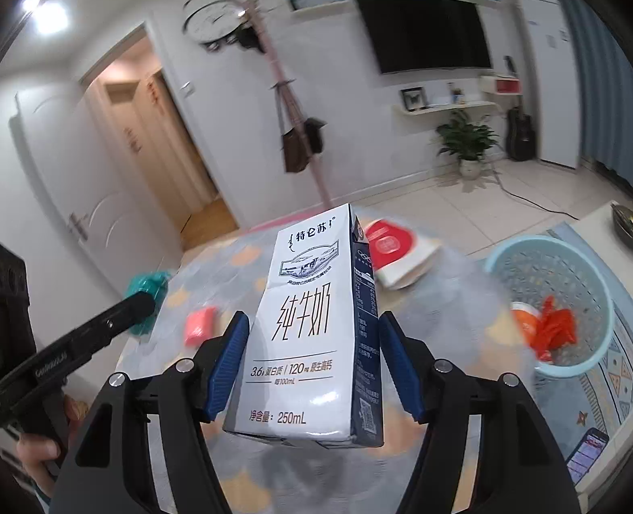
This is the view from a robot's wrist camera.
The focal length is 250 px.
The additional distance from the camera to point x=293, y=193, beyond point x=200, y=382, is 1.707 m.
The direct distance between point x=407, y=94 and point x=408, y=416 works out to 1.839 m.
From the viewpoint of this photo, point x=408, y=416 is 0.159 m away.
Of point x=407, y=94 and point x=477, y=328, the shallower in depth is point x=477, y=328.
The distance of point x=293, y=193 from point x=477, y=328 is about 1.704 m.
The z-distance from the camera to point x=480, y=393 is 0.060 m.
